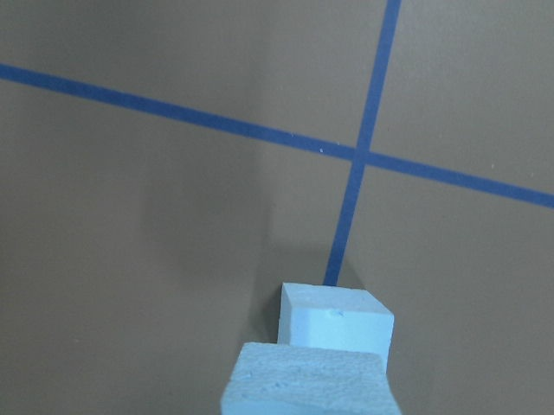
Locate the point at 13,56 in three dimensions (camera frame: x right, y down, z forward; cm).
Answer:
(-17.6, -10.2, 26.6)

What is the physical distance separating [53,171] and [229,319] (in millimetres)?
159

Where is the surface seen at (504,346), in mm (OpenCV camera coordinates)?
(175, 106, 308)

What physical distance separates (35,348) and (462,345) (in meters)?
0.311

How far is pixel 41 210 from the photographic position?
274mm

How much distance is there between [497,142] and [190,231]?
0.233 m

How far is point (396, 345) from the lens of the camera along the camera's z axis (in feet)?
0.987

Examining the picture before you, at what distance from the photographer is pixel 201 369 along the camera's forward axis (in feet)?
0.952

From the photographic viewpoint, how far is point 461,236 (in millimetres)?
299

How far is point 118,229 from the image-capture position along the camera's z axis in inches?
10.97

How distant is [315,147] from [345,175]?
0.098 ft

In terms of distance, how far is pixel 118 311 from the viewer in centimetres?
28.2

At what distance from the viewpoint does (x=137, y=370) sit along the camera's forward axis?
286 mm

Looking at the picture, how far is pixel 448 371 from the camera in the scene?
1.002 ft

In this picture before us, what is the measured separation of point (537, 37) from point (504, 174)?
0.338ft

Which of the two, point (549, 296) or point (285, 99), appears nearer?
point (285, 99)

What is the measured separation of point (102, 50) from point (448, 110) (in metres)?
0.246

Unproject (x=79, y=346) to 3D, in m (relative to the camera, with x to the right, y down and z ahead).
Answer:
(-0.139, 0.097, 0.282)

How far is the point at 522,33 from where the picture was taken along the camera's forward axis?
0.959 ft
